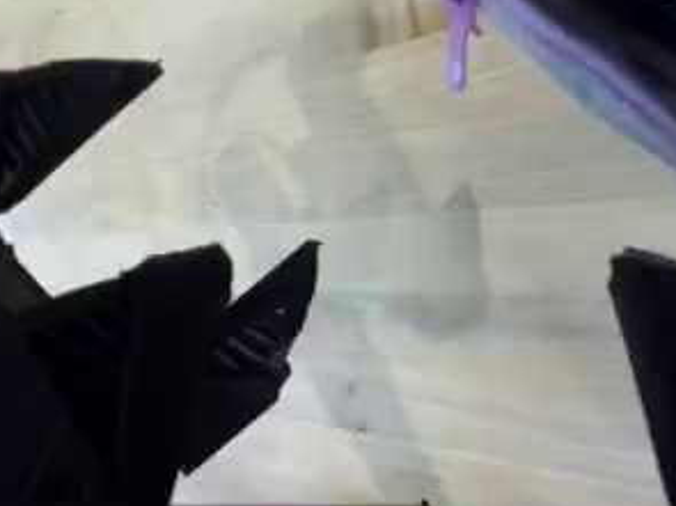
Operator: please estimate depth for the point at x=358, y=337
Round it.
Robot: 52 centimetres
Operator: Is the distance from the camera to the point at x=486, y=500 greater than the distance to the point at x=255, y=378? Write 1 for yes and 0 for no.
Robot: 1
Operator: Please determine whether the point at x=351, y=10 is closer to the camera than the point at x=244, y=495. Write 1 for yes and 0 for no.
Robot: 1
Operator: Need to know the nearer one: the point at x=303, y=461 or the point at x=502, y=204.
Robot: the point at x=502, y=204
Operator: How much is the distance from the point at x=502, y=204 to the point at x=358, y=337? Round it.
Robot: 15 centimetres
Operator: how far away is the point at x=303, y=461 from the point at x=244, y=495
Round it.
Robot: 10 centimetres
